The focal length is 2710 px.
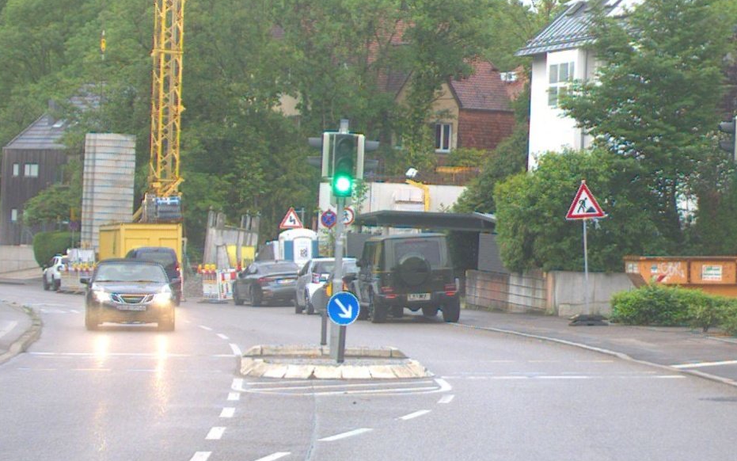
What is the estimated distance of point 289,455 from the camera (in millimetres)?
20225

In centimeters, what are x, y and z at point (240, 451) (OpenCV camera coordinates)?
(-99, 169, 2086)

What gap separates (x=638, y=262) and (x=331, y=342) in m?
25.1

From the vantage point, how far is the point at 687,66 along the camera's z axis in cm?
6377

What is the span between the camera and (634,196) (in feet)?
211

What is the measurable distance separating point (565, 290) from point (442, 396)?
1456 inches

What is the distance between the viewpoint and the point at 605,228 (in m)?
63.7

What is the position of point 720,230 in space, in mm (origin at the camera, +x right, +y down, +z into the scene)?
(8619, 2, 66204)

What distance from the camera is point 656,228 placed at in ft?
209

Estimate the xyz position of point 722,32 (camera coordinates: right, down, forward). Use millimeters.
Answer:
(8477, -4721, 64857)

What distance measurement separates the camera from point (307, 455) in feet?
66.5

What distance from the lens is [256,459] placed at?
19.9 m

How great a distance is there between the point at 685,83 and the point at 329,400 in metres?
37.1

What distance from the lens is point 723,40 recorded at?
65292mm

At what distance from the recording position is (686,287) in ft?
183
